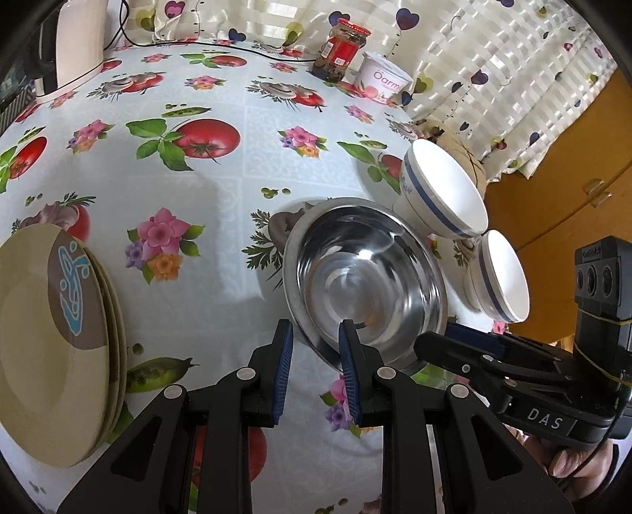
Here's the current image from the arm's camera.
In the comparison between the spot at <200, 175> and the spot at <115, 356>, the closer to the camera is the spot at <115, 356>.
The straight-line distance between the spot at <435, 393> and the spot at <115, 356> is 147 mm.
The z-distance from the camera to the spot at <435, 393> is 68 mm.
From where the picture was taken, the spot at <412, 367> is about 137 mm away.
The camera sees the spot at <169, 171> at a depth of 166 mm.
